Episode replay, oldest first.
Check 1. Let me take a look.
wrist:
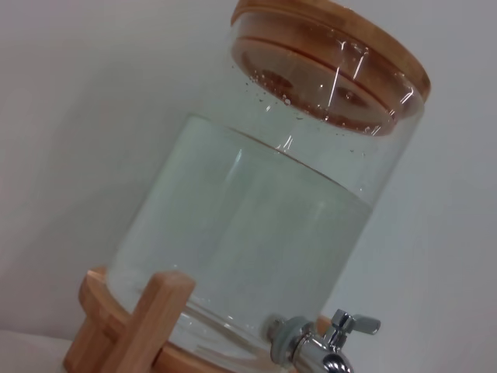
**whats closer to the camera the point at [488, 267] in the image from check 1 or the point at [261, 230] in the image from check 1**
the point at [261, 230] in the image from check 1

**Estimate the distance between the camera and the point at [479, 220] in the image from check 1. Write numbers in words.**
sixty-eight centimetres

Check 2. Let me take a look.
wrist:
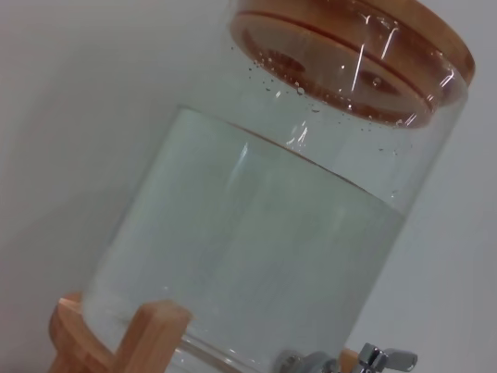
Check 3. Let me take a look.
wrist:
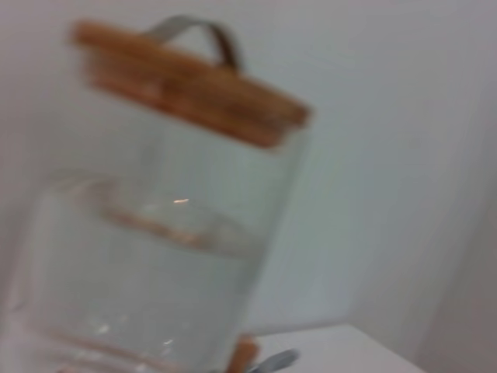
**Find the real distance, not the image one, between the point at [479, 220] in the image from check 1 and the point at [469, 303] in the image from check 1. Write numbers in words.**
fifteen centimetres

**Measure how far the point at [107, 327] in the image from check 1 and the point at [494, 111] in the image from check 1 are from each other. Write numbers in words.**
fifty-six centimetres

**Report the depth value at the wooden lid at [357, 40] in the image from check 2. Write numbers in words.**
twenty-seven centimetres

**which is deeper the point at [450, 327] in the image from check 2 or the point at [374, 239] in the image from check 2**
the point at [450, 327] in the image from check 2

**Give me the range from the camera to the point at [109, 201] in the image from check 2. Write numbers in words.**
forty-three centimetres

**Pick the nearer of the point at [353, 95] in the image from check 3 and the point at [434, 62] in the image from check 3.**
the point at [353, 95] in the image from check 3

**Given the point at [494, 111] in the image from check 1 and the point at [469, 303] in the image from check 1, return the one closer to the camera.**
the point at [494, 111] in the image from check 1

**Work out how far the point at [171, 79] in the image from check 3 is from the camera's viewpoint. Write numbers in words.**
twenty-three centimetres

